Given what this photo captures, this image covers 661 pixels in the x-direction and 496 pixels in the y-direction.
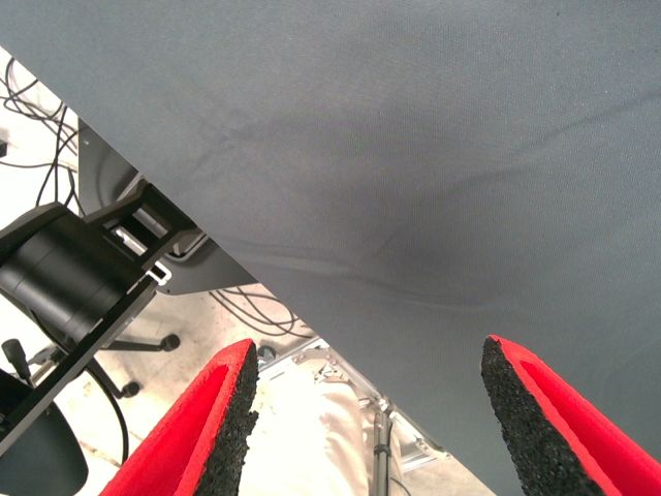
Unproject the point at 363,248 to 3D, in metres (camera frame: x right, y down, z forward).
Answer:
(0.020, -0.004, 0.259)

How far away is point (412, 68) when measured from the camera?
0.674 ft

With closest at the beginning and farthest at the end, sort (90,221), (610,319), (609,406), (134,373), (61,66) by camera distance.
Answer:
(61,66) → (610,319) → (609,406) → (90,221) → (134,373)

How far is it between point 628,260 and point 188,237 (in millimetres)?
855

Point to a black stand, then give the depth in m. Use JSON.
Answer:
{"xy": [62, 280], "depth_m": 0.468}

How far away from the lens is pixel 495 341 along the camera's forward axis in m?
0.092

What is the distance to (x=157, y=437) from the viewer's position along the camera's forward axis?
0.067 m

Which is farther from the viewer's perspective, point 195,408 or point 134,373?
point 134,373

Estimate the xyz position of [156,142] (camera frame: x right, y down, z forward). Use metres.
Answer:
(-0.107, -0.069, 0.241)

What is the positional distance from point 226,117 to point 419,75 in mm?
110

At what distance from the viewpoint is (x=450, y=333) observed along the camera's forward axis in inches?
11.12

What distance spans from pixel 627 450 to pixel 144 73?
0.259m

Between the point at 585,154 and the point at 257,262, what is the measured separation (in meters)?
0.208

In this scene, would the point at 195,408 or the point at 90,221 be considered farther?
the point at 90,221

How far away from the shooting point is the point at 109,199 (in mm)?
916

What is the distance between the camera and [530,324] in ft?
0.888

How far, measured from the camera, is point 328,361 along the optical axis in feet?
4.730

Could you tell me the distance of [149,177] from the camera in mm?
253
